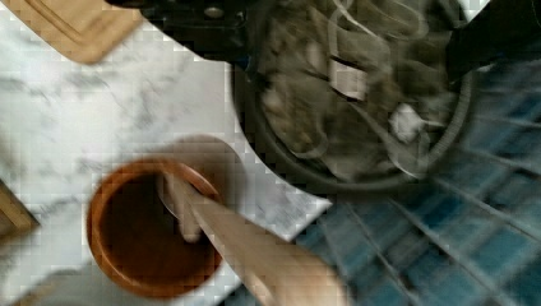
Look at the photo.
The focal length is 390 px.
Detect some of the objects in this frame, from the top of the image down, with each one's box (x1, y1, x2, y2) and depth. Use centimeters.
- wooden cutting board: [1, 0, 143, 64]; 35.5 cm
- used tea bag: [352, 0, 427, 38]; 22.9 cm
- used tea bag: [308, 8, 329, 50]; 23.9 cm
- used tea bag: [268, 10, 313, 54]; 24.3 cm
- used tea bag: [407, 32, 450, 68]; 23.7 cm
- used tea bag: [276, 41, 327, 76]; 24.6 cm
- used tea bag: [258, 42, 278, 75]; 24.1 cm
- used tea bag: [394, 60, 447, 97]; 24.1 cm
- used tea bag: [263, 74, 334, 158]; 23.6 cm
- used tea bag: [361, 74, 404, 126]; 23.0 cm
- used tea bag: [420, 92, 458, 129]; 24.5 cm
- used tea bag: [322, 97, 387, 181]; 23.9 cm
- used tea bag: [350, 103, 430, 178]; 22.7 cm
- brown ceramic mug: [87, 157, 222, 298]; 28.6 cm
- wooden cutting board: [0, 181, 38, 246]; 37.5 cm

